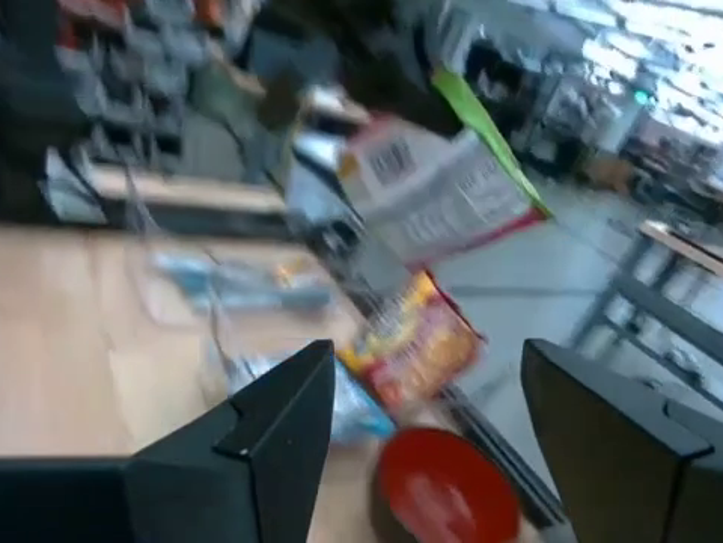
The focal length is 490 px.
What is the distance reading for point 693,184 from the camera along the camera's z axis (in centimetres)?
402.5

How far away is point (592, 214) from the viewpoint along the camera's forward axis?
184.54 inches

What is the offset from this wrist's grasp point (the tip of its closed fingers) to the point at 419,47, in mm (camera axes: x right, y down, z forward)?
(20, -154, 184)

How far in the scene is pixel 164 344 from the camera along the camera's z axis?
462 mm

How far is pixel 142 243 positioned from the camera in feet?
1.920

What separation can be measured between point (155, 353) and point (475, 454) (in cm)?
29.4

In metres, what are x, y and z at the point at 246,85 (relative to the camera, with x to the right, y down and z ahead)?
(-0.476, -0.773, 2.039)

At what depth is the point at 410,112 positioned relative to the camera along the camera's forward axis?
0.981 feet

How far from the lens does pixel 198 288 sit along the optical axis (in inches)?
21.58

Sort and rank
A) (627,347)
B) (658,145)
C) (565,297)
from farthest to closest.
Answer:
(658,145) > (565,297) > (627,347)

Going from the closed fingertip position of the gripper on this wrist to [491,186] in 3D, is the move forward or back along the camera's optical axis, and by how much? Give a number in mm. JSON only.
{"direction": "forward", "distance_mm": 199}

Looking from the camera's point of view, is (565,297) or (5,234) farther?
(565,297)

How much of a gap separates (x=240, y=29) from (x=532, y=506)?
2.136 metres

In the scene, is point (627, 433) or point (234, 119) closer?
point (627, 433)

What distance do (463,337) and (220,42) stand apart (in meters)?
2.107

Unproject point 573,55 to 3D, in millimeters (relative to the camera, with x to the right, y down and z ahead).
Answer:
(1999, -2038, 4485)

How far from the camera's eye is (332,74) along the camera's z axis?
24.7 centimetres

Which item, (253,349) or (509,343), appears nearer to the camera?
(253,349)

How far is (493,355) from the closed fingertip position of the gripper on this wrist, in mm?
2365

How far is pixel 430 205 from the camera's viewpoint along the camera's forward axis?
32.9cm

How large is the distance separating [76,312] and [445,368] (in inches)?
13.75

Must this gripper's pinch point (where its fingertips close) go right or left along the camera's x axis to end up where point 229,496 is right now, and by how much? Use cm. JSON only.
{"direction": "left", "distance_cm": 2.9}

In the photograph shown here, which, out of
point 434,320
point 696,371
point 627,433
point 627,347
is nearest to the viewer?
point 627,433

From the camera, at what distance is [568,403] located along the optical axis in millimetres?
83

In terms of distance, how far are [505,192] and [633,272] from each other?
255.3 centimetres

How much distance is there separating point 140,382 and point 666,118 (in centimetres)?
494.7

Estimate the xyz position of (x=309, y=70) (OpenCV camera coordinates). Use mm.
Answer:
(-25, -98, 239)
